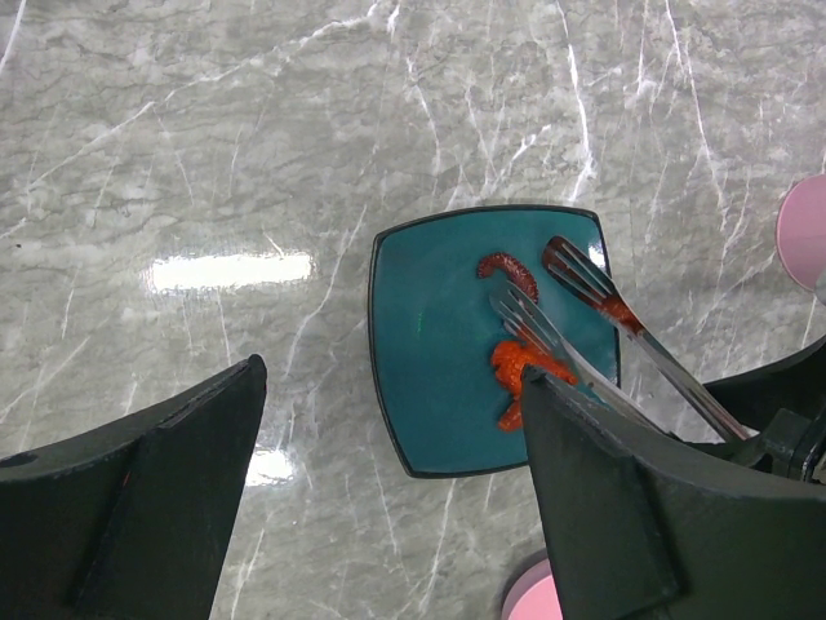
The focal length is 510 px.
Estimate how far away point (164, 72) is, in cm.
32.3
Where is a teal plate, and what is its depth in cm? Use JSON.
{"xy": [434, 326], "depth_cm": 35.1}
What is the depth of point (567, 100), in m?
0.388
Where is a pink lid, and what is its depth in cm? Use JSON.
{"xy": [802, 220], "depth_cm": 41.4}
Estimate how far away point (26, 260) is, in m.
0.308
